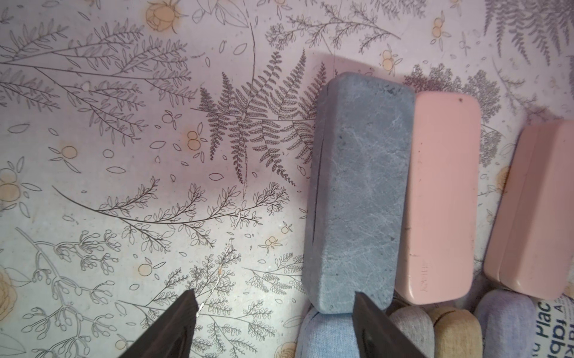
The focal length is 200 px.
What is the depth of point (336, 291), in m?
0.145
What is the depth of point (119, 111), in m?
0.138
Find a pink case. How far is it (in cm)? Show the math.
Position in the image: (433, 279)
Edges: (431, 303), (454, 93)
Apparent size = √((454 - 431)² + (303 - 93)²) = 211 px
Real size ≈ 16.1 cm
Depth = focal length · real size / apparent size = 200 · 16.1 / 211 = 15.3 cm
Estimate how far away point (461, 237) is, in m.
0.169
